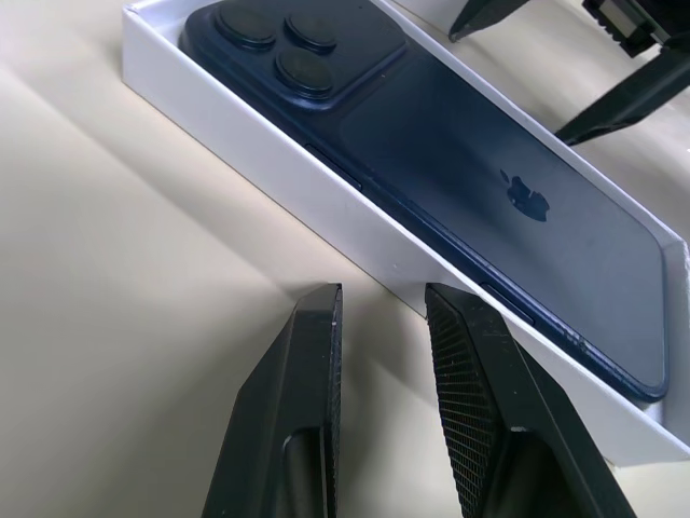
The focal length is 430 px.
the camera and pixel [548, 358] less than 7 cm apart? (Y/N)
N
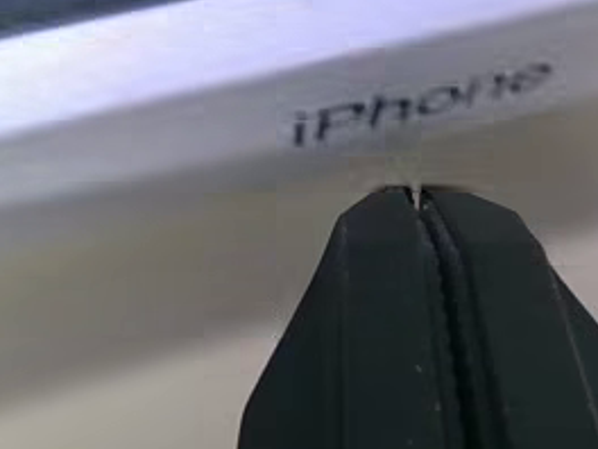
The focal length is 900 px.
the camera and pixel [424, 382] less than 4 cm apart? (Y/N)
N
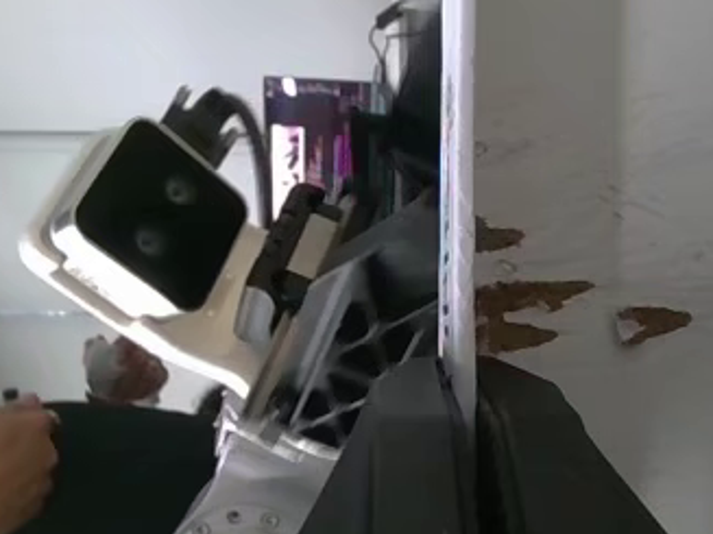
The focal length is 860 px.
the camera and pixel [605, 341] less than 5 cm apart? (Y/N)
N
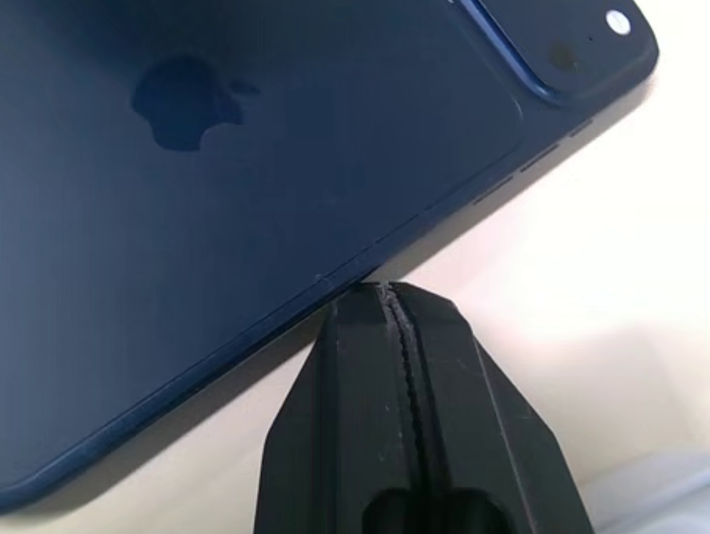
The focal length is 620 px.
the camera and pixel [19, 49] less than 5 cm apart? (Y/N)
N
